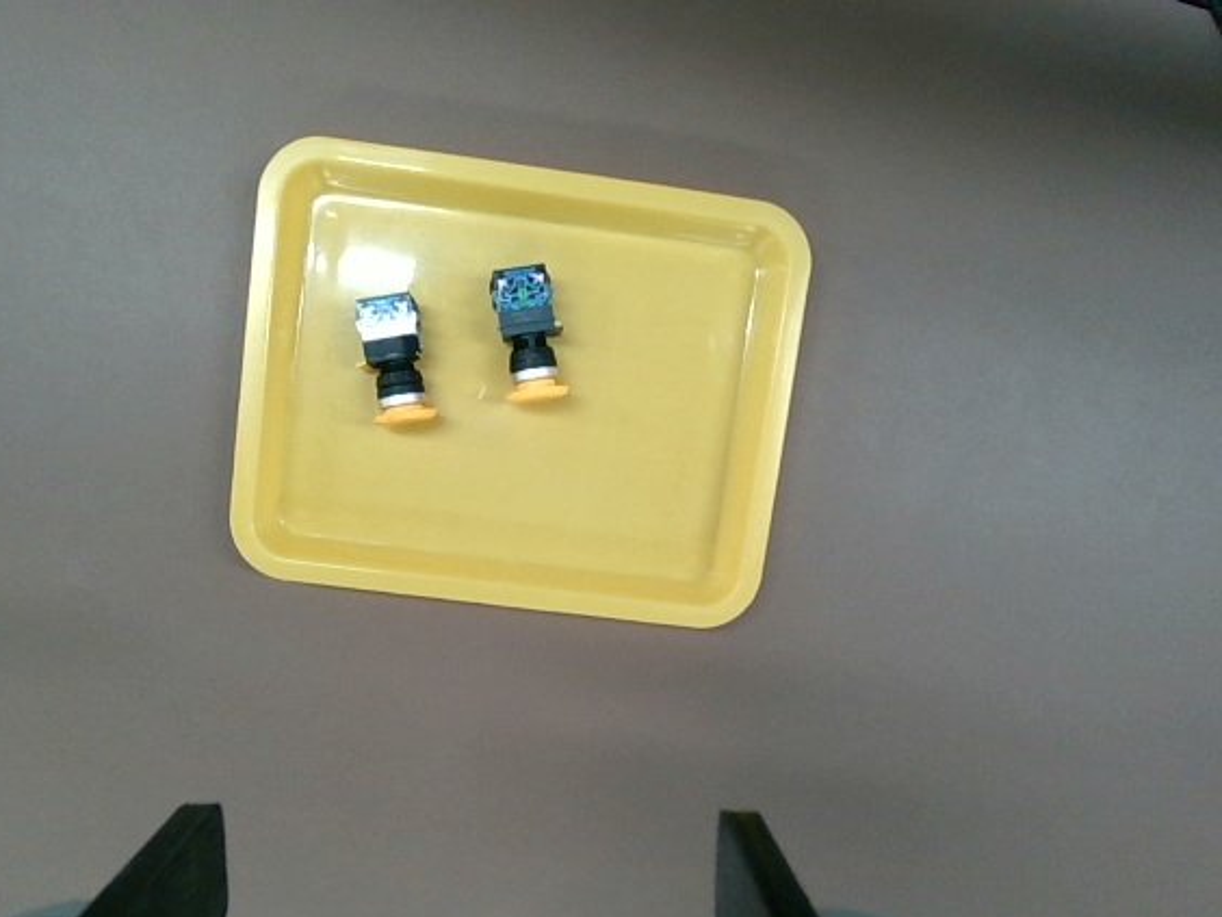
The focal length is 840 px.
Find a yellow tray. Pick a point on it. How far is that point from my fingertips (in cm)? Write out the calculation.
Where the fingertips would meet: at (478, 829), depth: about 16.4 cm
Yellow tray: at (659, 521), depth: about 55.1 cm
Forward = object depth - fingertip depth = 55.1 - 16.4 = 38.7 cm
Right of the fingertips: about 9.3 cm
Down from the fingertips: about -6.1 cm
Straight-line distance = sqrt(forward^2 + right^2 + down^2) = sqrt(38.7^2 + 9.3^2 + (-6.1)^2) = 40.3 cm
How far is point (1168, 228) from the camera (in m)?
0.541
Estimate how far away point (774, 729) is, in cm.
57.1
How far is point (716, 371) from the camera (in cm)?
54.1
